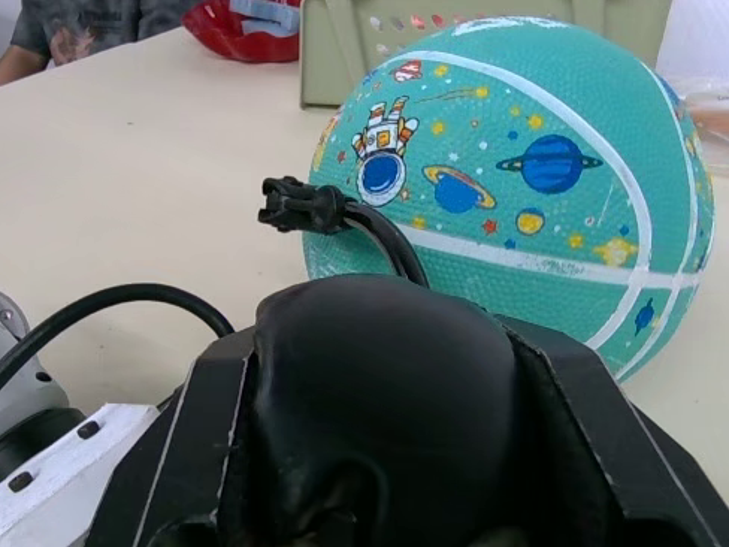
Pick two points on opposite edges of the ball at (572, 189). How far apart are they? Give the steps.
Real size ~ 14.5 cm
Endpoints: (360, 86), (708, 255)
Size in pixels = sqrt((708 - 360)**2 + (255 - 86)**2) = 387 px
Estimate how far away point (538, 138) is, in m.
0.183
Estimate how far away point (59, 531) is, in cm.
14.3
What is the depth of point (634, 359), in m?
0.207
